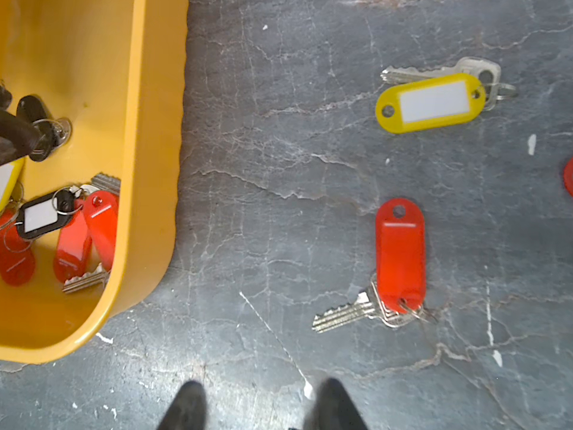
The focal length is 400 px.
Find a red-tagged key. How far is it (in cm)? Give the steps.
Pixel: (401, 266)
Edges: (376, 256), (424, 255)
Size in pixels = sqrt((424 - 376)**2 + (256 - 255)**2) = 48 px
True size ~ 2.2 cm
Depth = focal length * true size / size in pixels = 400 * 2.2 / 48 = 18.3 cm
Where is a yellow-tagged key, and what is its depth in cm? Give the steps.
Pixel: (445, 100)
Edges: (427, 80), (435, 127)
Size in pixels = sqrt((435 - 427)**2 + (127 - 80)**2) = 48 px
True size ~ 2.2 cm
Depth = focal length * true size / size in pixels = 400 * 2.2 / 48 = 18.3 cm
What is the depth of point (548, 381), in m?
0.17
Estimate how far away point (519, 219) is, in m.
0.18
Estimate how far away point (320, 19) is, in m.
0.22
